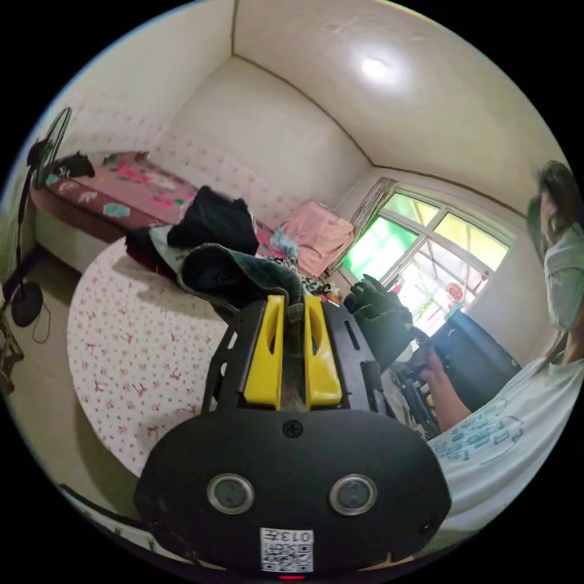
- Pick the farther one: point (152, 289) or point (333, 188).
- Point (333, 188) is deeper.
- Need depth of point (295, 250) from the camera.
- Its depth is about 2.13 m.
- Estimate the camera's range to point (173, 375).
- Its depth is about 0.32 m.
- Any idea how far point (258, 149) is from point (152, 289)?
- Close to 2.61 m.
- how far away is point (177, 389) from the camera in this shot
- It's about 0.30 m away.
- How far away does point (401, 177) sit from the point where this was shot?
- Its depth is about 2.06 m.
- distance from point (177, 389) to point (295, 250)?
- 2.01 m
